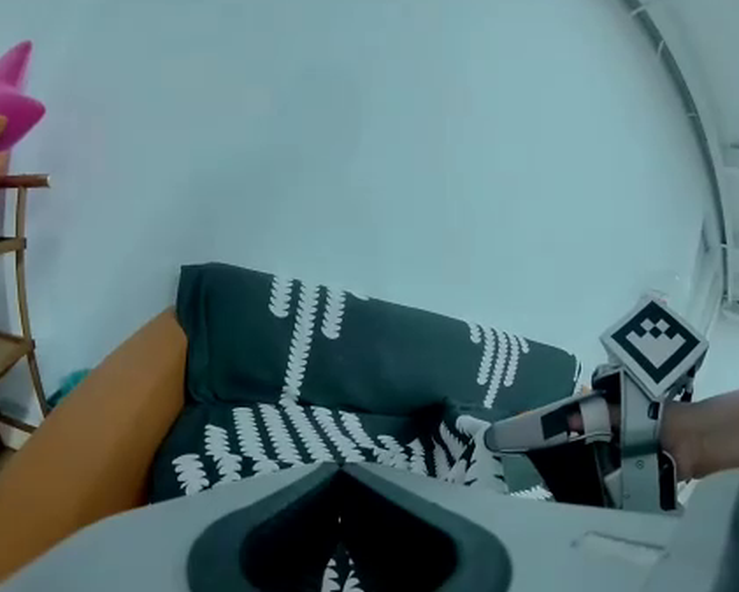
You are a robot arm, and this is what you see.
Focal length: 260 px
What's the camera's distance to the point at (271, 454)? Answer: 41.1 centimeters
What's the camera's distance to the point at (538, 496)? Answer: 47.0 centimeters
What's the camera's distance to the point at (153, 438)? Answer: 28.5 centimeters
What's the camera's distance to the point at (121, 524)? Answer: 3.5 centimeters
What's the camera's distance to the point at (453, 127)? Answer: 67.2 centimeters
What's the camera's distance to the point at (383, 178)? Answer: 64.4 centimeters
